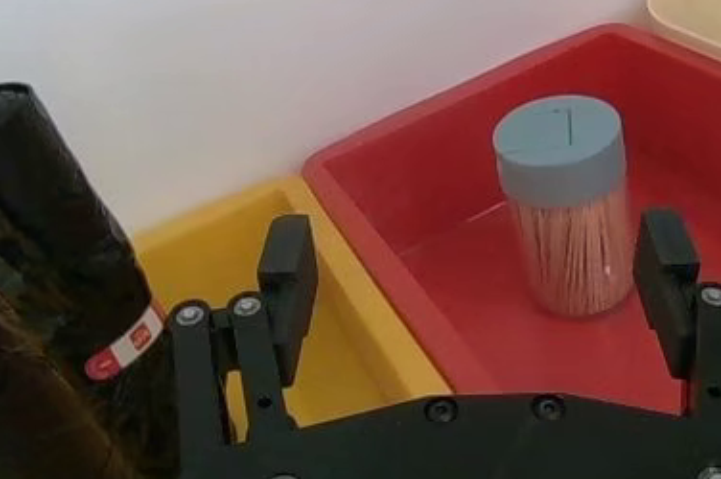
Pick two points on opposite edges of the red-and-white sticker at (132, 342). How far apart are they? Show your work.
True span ≈ 3.2 cm
Opposite edges: (93, 378), (160, 318)
Span in the image = √((160 − 93)² + (378 − 318)²) = 90 px
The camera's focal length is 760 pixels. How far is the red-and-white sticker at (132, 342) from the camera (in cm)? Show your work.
Depth = focal length × true span ÷ span in the image = 760 × 3.2 ÷ 90 = 27.0 cm
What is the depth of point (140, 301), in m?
0.264
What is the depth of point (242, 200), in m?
0.337
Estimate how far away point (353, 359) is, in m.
0.319
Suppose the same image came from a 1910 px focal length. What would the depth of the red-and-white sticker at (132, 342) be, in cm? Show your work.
Depth = focal length × true span ÷ span in the image = 1910 × 3.2 ÷ 90 = 67.9 cm
